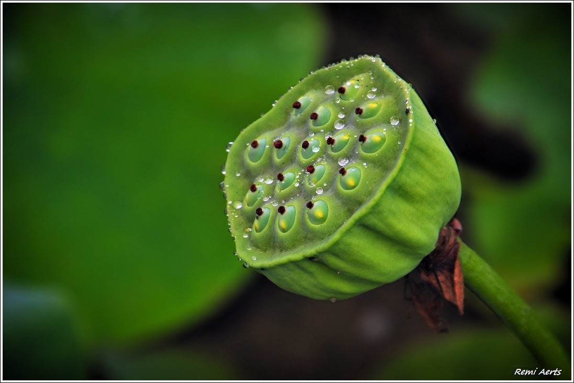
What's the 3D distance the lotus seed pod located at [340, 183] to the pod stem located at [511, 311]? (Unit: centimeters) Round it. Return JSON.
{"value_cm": 9}
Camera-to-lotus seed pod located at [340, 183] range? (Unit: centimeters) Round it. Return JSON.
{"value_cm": 27}
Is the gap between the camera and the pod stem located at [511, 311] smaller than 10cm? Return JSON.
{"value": false}
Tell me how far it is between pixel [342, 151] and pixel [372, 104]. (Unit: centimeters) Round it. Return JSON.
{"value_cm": 2}
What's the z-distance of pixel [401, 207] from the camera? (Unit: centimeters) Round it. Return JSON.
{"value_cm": 27}
